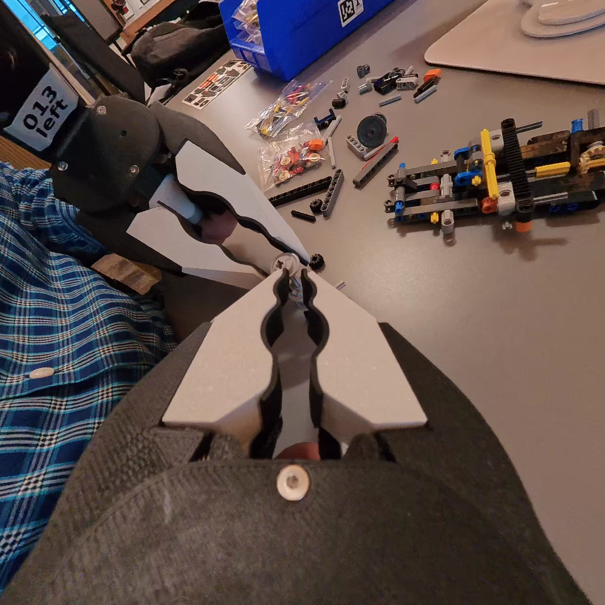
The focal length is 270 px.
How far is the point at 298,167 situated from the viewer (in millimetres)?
297

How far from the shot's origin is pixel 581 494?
11.6 centimetres

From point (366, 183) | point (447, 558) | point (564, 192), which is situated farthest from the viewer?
point (366, 183)

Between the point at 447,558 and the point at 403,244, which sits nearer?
the point at 447,558

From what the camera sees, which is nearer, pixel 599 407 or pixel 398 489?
pixel 398 489

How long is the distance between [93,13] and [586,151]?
3031mm

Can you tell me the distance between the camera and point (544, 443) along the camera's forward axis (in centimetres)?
12.7

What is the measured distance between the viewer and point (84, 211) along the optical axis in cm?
15.3

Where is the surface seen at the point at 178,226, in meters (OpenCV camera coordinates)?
(-0.074, -0.046, 0.155)

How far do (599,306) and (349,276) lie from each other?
13.6cm

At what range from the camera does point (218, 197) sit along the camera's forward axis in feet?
0.512

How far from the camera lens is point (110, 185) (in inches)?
6.00

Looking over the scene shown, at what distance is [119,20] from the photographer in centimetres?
190.9

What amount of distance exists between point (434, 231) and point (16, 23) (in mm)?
239

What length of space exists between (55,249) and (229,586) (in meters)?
0.381

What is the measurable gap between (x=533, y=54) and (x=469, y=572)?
0.376 meters

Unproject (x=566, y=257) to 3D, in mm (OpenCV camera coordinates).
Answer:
(151, -27, 158)

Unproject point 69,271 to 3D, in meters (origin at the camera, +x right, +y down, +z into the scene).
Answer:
(-0.216, -0.030, 0.241)

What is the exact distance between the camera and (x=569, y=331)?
142 millimetres

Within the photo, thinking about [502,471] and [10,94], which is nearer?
[502,471]

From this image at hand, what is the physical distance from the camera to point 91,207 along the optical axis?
0.500 ft

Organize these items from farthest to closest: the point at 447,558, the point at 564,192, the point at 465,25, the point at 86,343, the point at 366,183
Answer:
the point at 465,25, the point at 366,183, the point at 86,343, the point at 564,192, the point at 447,558

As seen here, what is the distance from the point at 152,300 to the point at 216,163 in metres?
0.183
